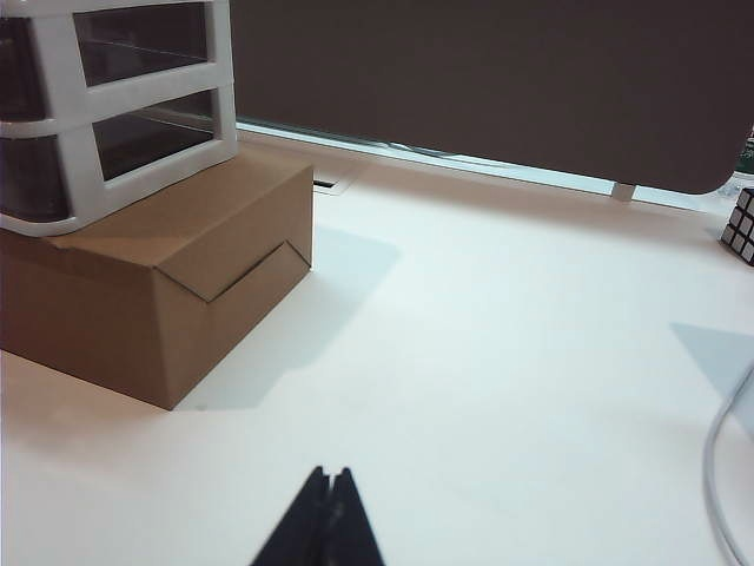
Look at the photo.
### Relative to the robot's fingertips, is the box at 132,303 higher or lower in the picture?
higher

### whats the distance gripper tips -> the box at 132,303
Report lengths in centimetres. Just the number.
20.7

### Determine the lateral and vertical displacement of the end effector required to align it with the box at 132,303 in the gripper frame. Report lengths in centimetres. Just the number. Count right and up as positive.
(-11.8, -6.7)

